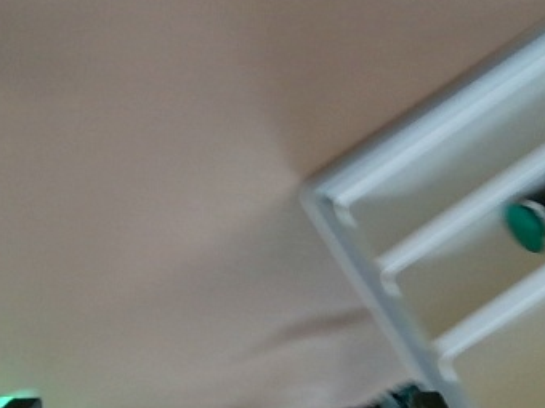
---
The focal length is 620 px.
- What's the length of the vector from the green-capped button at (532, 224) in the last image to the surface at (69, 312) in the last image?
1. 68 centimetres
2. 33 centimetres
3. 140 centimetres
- 2
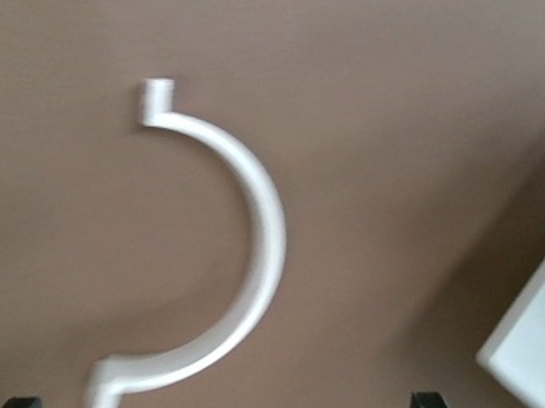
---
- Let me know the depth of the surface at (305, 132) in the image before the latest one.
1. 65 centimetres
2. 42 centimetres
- 2
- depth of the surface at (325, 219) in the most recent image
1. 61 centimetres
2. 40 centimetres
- 2
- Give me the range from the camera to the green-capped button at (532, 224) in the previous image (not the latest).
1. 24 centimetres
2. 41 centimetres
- 2
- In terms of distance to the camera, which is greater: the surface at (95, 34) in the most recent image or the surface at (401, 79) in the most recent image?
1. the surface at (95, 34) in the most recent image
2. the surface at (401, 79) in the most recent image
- 2
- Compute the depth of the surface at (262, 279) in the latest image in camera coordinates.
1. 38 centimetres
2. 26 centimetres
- 1
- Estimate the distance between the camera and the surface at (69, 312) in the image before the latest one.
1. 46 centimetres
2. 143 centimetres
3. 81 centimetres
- 1
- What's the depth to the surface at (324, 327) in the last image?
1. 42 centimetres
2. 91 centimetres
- 1
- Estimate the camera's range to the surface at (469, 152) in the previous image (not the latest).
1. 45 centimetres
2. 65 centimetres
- 1
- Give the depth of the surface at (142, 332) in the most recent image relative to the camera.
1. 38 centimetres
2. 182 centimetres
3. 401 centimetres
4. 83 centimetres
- 1
